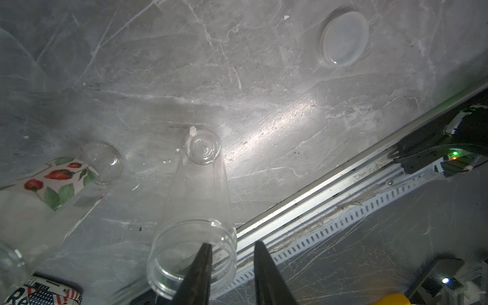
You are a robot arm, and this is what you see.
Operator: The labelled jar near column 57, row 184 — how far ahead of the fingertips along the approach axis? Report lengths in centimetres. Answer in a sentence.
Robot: The axial distance from the jaws to the labelled jar near column 57, row 184 is 7 centimetres.
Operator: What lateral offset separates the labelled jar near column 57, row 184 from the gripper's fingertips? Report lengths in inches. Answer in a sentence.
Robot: The lateral offset of the labelled jar near column 57, row 184 from the gripper fingertips is 7 inches left.
